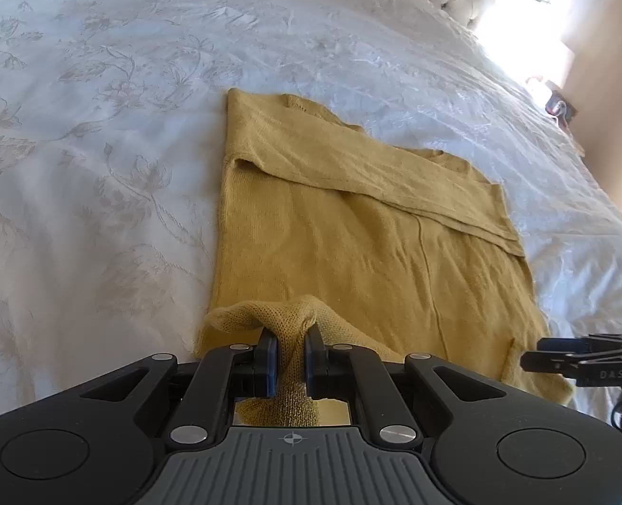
The segment joining the white embroidered bedspread at (82, 146) and the mustard-yellow knit sweater at (357, 236) has a length of 27.5 centimetres.
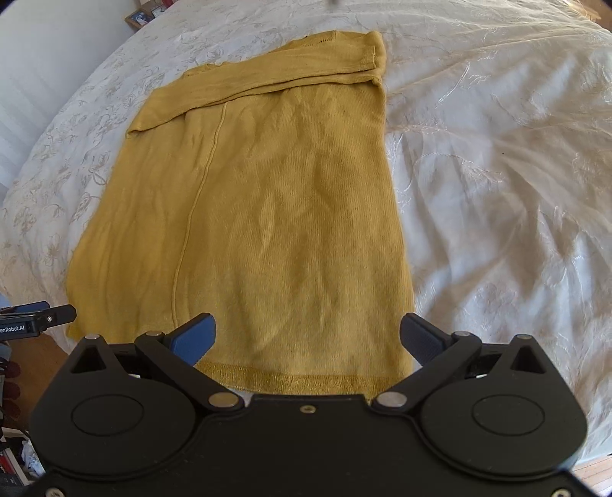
The segment joining the sleeve at (275, 72) and the point at (242, 33) has a length of 26.8 centimetres.
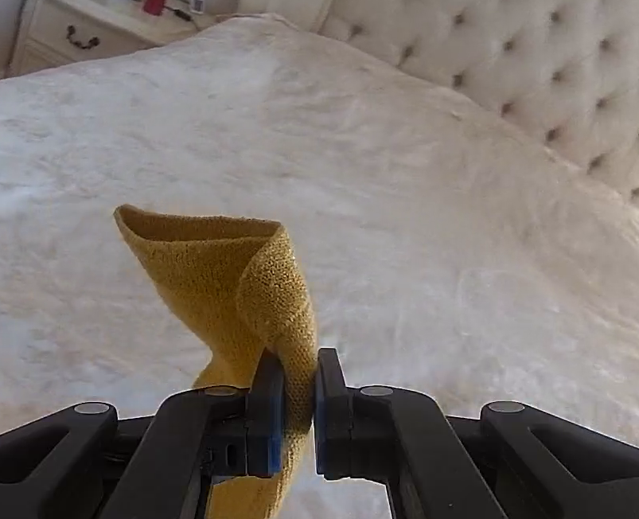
The segment joining the tufted cream headboard at (547, 14) and the point at (48, 362) has a length of 153.1 centimetres.
